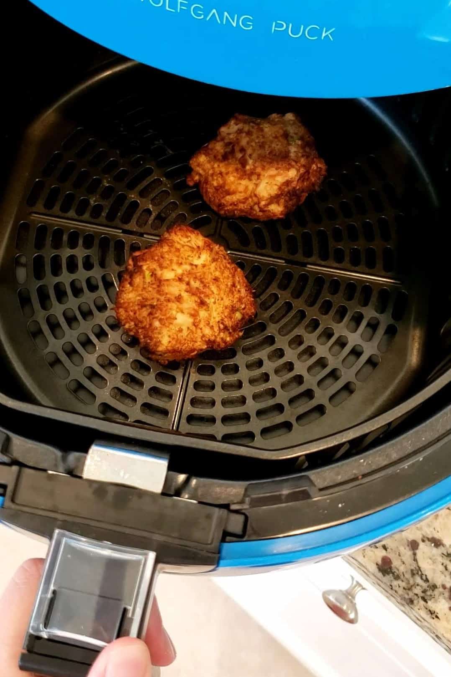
Jaw opening for the salmon patty at x=183, y=297? In cm, please. Tell me briefly. Answer: In reality, the salmon patty at x=183, y=297 is 7.9 centimeters wide.
In the real world, how wide is the metal drawer knob? In cm, please. Answer in a sentence. Answer: A gripper closing on the metal drawer knob needs an opening of about 2.9 centimeters.
What would you say the width of the golden brown patty at x=257, y=167 is? In cm, please. Answer in a sentence. Answer: To fit around the golden brown patty at x=257, y=167, the fingers should spread 8.3 centimeters.
Give the 3D distance separating the salmon patty at x=183, y=297 and the metal drawer knob at x=344, y=602. In cm, please. Answer in a sentence. Answer: The distance of the salmon patty at x=183, y=297 from the metal drawer knob at x=344, y=602 is about 23.5 centimeters.
